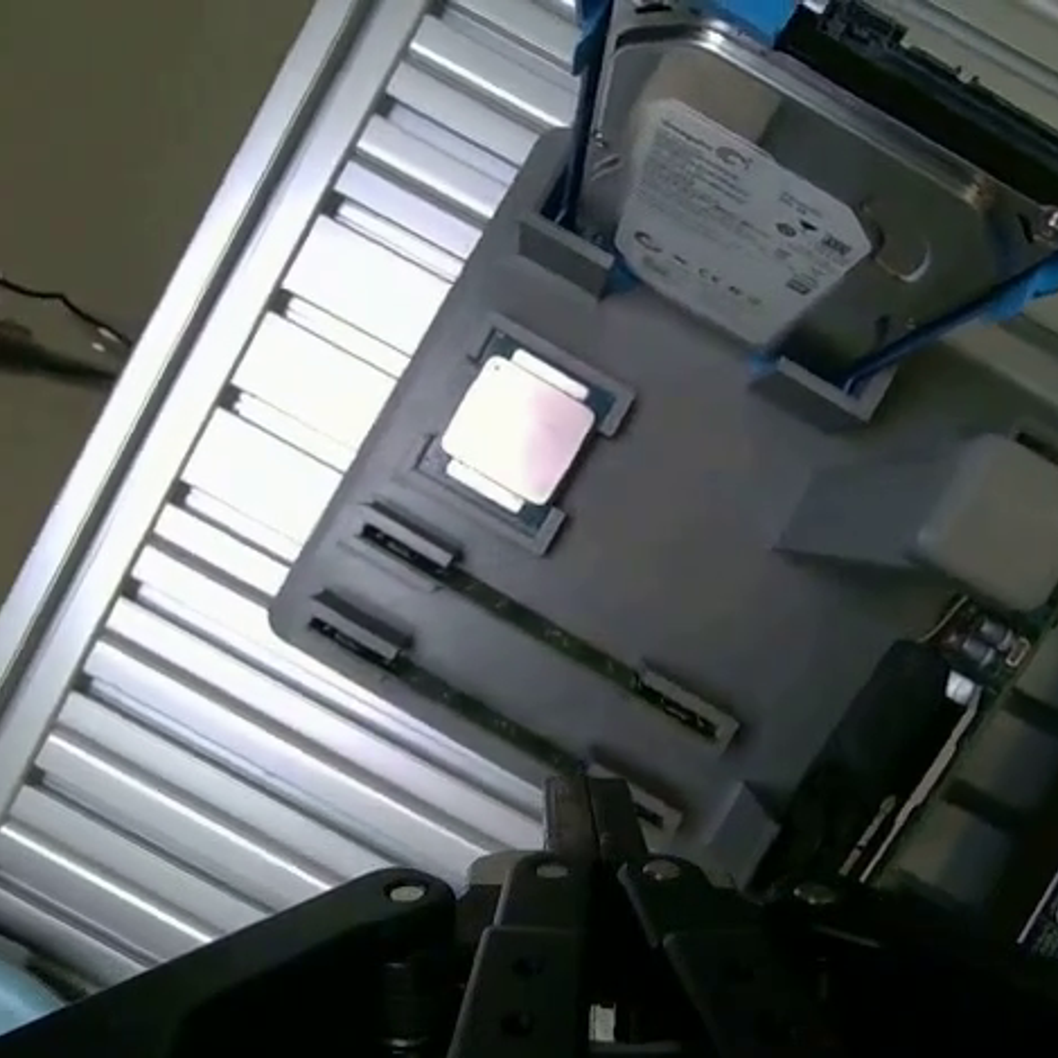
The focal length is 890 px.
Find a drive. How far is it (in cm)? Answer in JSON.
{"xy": [745, 206], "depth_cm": 21.5}
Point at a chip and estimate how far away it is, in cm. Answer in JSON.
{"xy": [519, 431], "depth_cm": 30.0}
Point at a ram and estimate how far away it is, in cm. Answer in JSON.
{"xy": [542, 635], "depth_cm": 31.5}
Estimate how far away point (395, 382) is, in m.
0.320
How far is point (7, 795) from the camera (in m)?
0.330
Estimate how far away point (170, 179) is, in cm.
116.8
